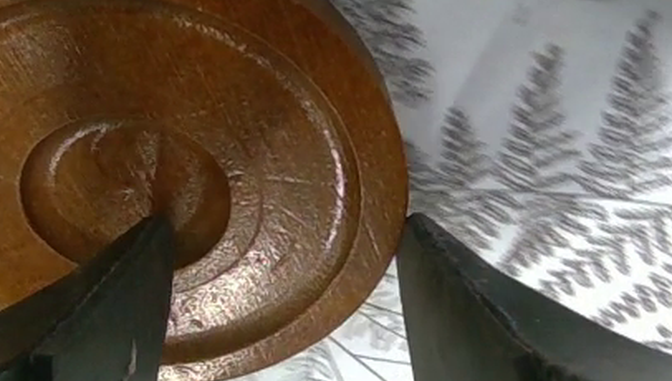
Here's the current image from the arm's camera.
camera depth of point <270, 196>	14.1 centimeters.
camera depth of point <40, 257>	14.5 centimeters.
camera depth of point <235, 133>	13.1 centimeters.
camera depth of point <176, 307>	15.7 centimeters.
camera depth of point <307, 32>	12.0 centimeters.
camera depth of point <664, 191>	15.9 centimeters.
